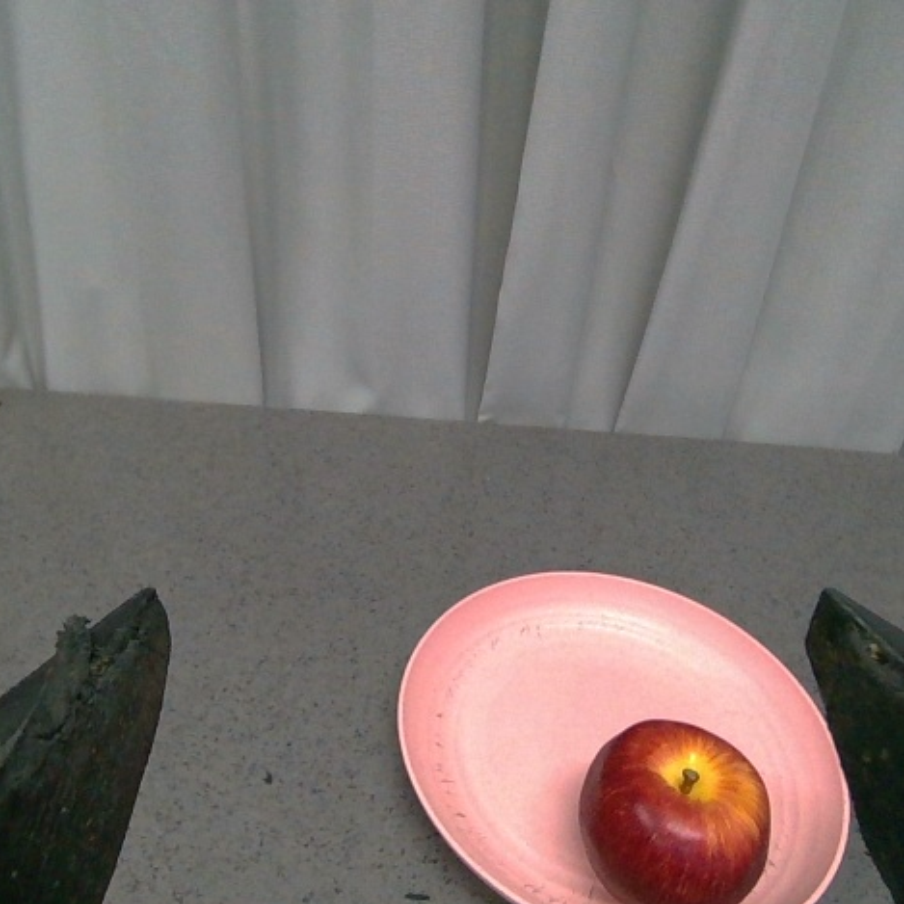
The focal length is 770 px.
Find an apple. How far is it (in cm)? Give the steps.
Pixel: (677, 818)
Opposite edges: (581, 822), (770, 822)
Apparent size = 770 - 581 = 189 px
Real size ≈ 7.5 cm
Distance from the camera = focal length * real size / apparent size = 770 * 7.5 / 189 = 30.6 cm
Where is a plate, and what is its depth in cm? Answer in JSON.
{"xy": [527, 694], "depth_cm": 43.8}
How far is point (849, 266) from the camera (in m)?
0.612
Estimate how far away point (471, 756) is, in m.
0.400
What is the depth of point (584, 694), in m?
0.441
